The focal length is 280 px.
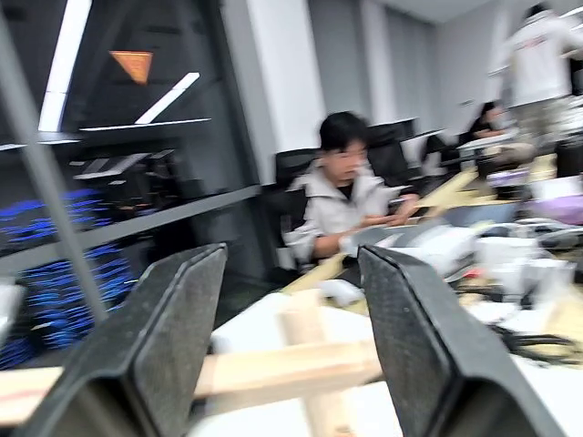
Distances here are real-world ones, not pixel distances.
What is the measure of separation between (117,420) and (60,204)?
1.42 metres

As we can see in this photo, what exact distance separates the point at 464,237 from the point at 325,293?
1.041 ft

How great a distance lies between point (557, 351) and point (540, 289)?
0.10 metres

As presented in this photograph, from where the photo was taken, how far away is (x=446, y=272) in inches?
21.83

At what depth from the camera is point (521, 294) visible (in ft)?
1.50

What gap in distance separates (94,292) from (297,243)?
934 mm

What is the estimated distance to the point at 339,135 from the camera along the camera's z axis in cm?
104.9

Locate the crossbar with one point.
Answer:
(272, 370)

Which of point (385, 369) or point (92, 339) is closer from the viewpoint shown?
point (92, 339)

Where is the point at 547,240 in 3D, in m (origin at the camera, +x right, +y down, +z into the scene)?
(0.461, 0.011, 0.495)

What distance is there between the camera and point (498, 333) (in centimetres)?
40.0

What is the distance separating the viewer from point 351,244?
734 millimetres

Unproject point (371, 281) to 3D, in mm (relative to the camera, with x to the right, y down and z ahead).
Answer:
(26, 16, 91)

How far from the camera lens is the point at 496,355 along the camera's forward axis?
50 mm

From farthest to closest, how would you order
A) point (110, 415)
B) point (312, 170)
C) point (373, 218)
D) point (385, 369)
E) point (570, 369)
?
point (312, 170)
point (373, 218)
point (570, 369)
point (385, 369)
point (110, 415)

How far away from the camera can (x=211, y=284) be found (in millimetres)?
90

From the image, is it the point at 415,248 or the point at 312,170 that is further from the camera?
the point at 312,170

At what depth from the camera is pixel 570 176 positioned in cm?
83.2
